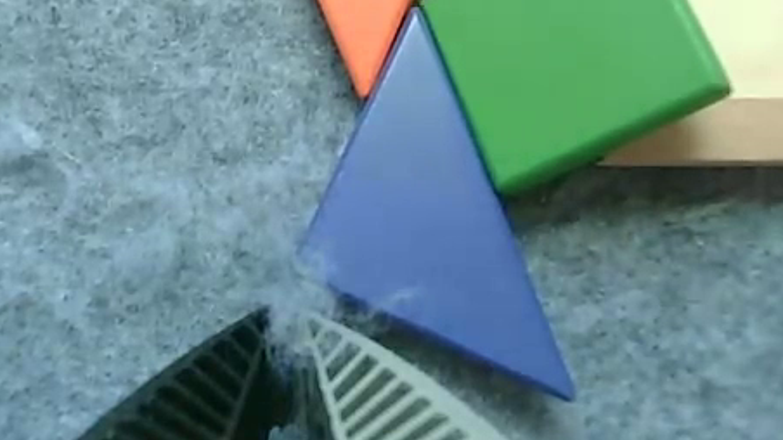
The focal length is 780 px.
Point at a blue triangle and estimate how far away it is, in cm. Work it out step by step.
Pixel: (433, 227)
Endpoints: (319, 276), (500, 201)
Apparent size = sqrt((500 - 319)**2 + (276 - 201)**2) = 196 px
True size ~ 3.0 cm
Depth = focal length * true size / apparent size = 780 * 3.0 / 196 = 11.9 cm
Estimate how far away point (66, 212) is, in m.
0.136
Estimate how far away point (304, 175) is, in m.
0.133
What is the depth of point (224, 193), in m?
0.134
